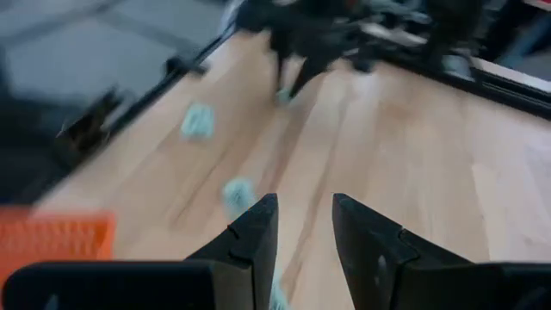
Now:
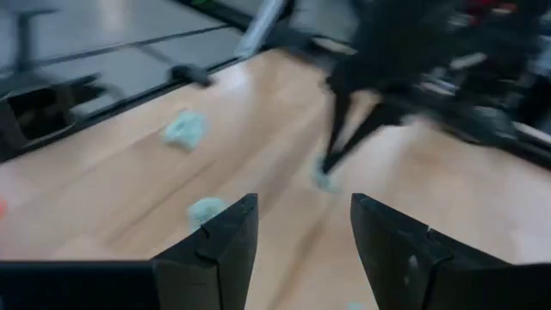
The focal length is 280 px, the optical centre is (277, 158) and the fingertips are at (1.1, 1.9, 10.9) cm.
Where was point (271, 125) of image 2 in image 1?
[267, 103]
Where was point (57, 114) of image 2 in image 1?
[94, 133]
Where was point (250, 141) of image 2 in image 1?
[253, 122]
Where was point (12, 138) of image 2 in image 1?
[68, 160]
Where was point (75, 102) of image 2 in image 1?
[103, 119]
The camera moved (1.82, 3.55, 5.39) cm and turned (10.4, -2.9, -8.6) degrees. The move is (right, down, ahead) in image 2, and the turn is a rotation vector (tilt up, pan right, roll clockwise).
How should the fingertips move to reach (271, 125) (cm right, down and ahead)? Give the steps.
Same point in image 1: (267, 103)
Lens distortion: small
Without the rotation = (267, 103) rotated by (-10.4, 2.9, 8.6) degrees = (286, 155)
Shift in y = 155 − 125 = 30 px
Pixels from centre = 155 − 158 = -3 px
Depth = (focal length × move down − pixels from centre × move ahead) ÷ shift = (280 × 3.55 − (-3) × 5.39) ÷ 30 = (994 − (-16.17)) ÷ 30 = 1010.17 ÷ 30 = 33.7 cm
Right of the camera = (x − centre x) × depth ÷ focal length = (271 − 277) × 33.7 ÷ 280 = -0.7 cm
Down from the camera = (y − centre y) × depth ÷ focal length = (125 − 158) × 33.7 ÷ 280 = -4.0 cm
Offset = (right, down, depth) − fingertips = (-0.7, -4.0, 33.7) − (1.1, 1.9, 10.9) = (-1.8, -5.9, 22.8) cm
If I closed now, would that point be between the fingertips? no
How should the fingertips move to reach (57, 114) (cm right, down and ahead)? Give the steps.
Same point in image 1: (94, 133)
Lens distortion: small
Without the rotation = (94, 133) rotated by (-10.4, 2.9, 8.6) degrees = (117, 159)
Shift in x = 117 − 57 = 60 px
Pixels from centre = 117 − 277 = -160 px
Depth = (focal length × move right − pixels from centre × move ahead) ÷ shift = (280 × 1.82 − (-160) × 5.39) ÷ 60 = (509.6 − (-862.4)) ÷ 60 = 1372 ÷ 60 = 22.9 cm
Right of the camera ≈ -18.3 cm
Down from the camera ≈ -3.6 cm
Offset = (right, down, depth) − fingertips = (-18.3, -3.6, 22.9) − (1.1, 1.9, 10.9) = (-19.4, -5.5, 12.0) cm
If I closed now, would that point be between the fingertips? no
